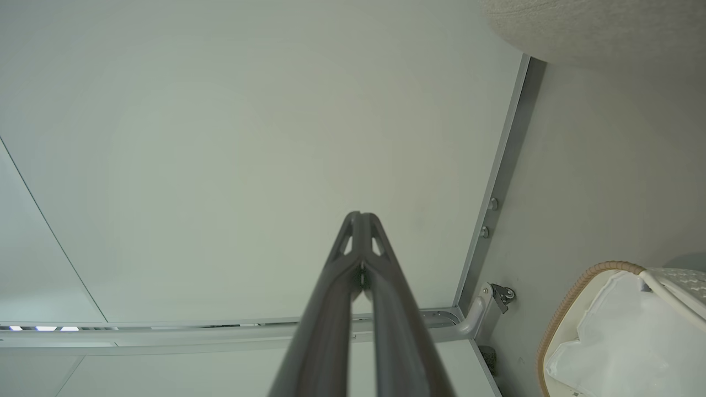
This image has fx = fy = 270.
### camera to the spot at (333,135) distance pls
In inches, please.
24.5 inches

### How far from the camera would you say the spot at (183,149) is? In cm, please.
60.0 centimetres

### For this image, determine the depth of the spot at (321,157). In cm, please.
64.7 centimetres

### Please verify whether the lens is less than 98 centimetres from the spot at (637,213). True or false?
True

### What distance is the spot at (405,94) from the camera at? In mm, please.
591 millimetres

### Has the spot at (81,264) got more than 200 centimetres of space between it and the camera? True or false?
False

